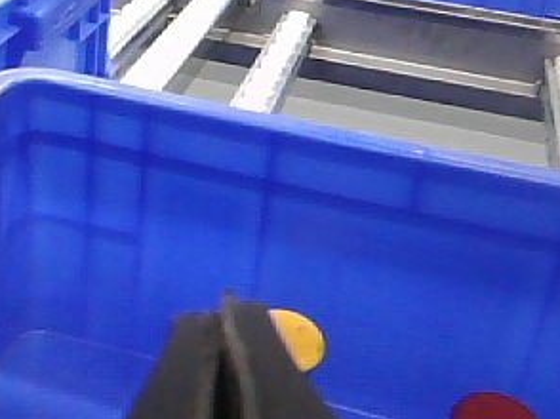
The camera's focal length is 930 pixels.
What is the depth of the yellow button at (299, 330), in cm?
43.4
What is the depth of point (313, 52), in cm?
105.3
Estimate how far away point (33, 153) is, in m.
0.467
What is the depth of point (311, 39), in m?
1.032
